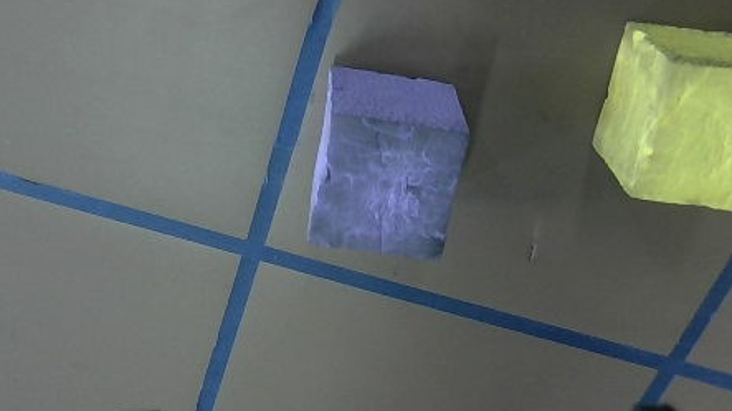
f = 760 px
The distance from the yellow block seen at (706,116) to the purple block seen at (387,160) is 126 mm.
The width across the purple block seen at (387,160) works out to 59 mm.
